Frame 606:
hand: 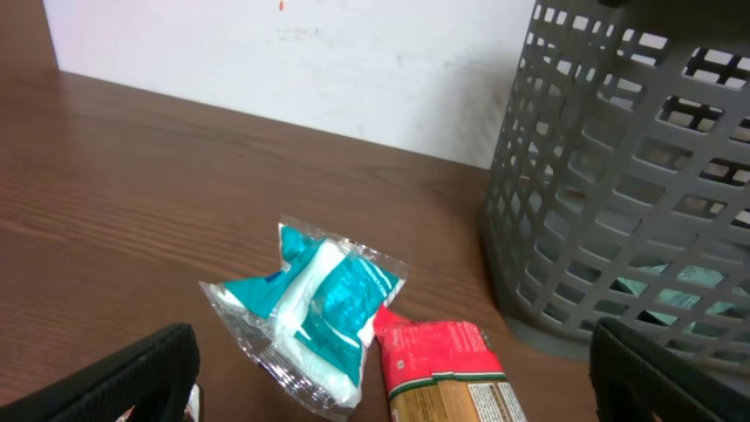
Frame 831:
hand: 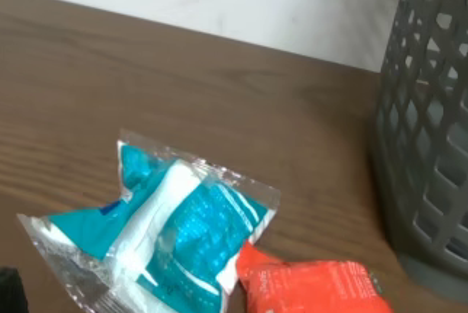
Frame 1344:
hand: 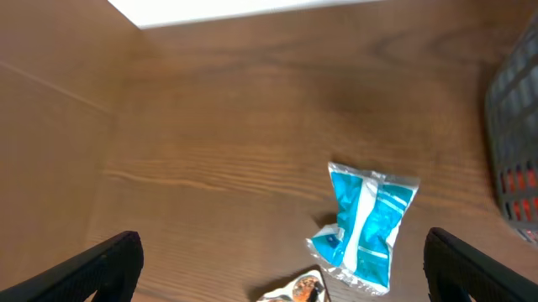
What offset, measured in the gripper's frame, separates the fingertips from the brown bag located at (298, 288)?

Shift 0.038 m to the right, 0.265 m down and 0.183 m forward.

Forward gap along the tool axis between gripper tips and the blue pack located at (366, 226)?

Approximately 0.191 m.

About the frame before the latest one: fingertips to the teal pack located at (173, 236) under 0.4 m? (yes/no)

yes

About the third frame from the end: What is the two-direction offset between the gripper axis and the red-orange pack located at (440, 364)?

0.040 m to the right and 0.124 m down should do it.

